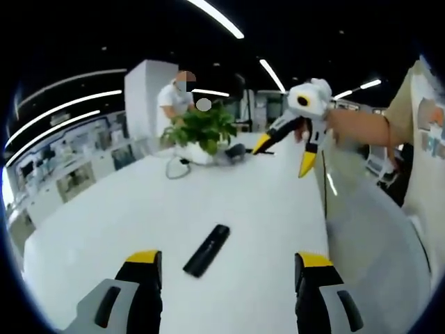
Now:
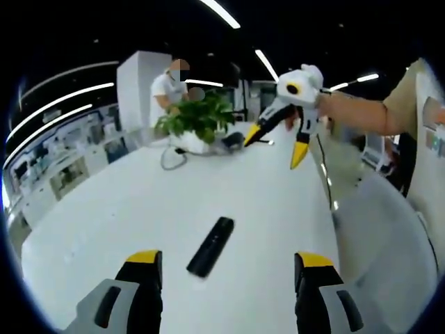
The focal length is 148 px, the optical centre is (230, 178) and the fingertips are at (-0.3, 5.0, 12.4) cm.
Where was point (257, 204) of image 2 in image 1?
[254, 213]
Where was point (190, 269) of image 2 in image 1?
[186, 270]
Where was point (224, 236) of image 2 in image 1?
[220, 242]
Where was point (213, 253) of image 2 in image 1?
[208, 256]
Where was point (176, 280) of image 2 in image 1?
[174, 280]
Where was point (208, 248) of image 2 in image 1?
[204, 251]
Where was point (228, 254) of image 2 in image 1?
[224, 257]
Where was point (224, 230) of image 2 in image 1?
[220, 236]
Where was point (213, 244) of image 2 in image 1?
[209, 248]
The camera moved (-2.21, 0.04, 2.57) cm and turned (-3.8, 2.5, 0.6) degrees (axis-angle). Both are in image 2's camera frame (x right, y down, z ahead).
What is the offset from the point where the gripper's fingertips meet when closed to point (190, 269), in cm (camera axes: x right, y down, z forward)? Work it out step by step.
Same point in image 1: (186, 270)
Lens distortion: too large to triangulate
Estimated depth ≈ 22.0 cm
Right of the camera ≈ -7.1 cm
Down from the camera ≈ 16.1 cm
From the fingertips = (right, down, depth) - fingertips = (-7.1, 16.1, 22.0) - (-0.3, 5.0, 12.4) = (-6.8, 11.1, 9.6) cm
Between the fingers? no
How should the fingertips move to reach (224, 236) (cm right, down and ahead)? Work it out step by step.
Same point in image 1: (220, 242)
Lens distortion: small
Corrected for the turn = (220, 242) rotated by (3.8, -2.5, -0.6) degrees = (214, 231)
Disparity in x = 214 - 224 = -10 px
Pixels from centre = 214 - 230 = -16 px
Depth = (focal length * move right - pixels from centre * move ahead) / disparity = (148 * (-2.21) - (-16) * 2.57) / (-10) = (-327.08 - (-41.12)) / (-10) = -285.96 / (-10) = 28.6 cm
Right of the camera ≈ -1.1 cm
Down from the camera ≈ 11.9 cm
From the fingertips = (right, down, depth) - fingertips = (-1.1, 11.9, 28.6) - (-0.3, 5.0, 12.4) = (-0.8, 6.9, 16.2) cm
Between the fingers? no
